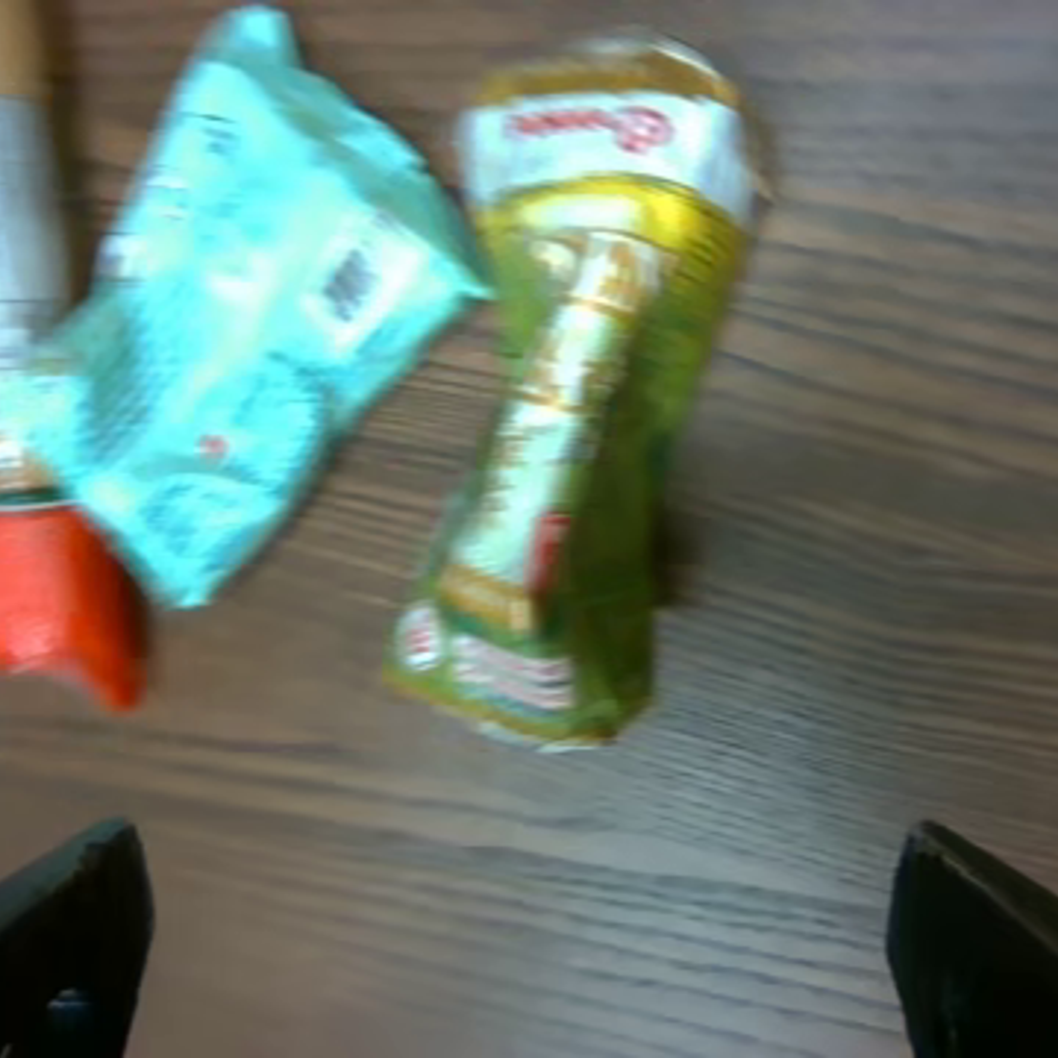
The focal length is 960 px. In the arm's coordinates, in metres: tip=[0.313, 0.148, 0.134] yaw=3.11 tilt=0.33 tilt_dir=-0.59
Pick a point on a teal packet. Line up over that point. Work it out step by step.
Teal packet: pixel (283, 260)
Where the gripper would land: (681, 525)
Gap right in the image ≈ -0.090 m
Gap up in the image ≈ 0.060 m
Image right, in the arm's axes = (cos(yaw), sin(yaw)) = (cos(3.11), sin(3.11)) = (-1.000, 0.032)
Image up, in the arm's axes = (-sin(yaw), cos(yaw)) = (-0.032, -1.000)
Move = gap right * image right + gap up * image up = -0.090 * (-1.000, 0.032) + 0.060 * (-0.032, -1.000) = (0.088, -0.063) m
Goal = tip + move = (0.313, 0.148) + (0.088, -0.063) = (0.401, 0.085) m
Length of the move = sqrt(0.088^2 + (-0.063)^2) = 0.108 m
Lined up before moving (within 0.02 m)? 0.108 >= 0.02, so no
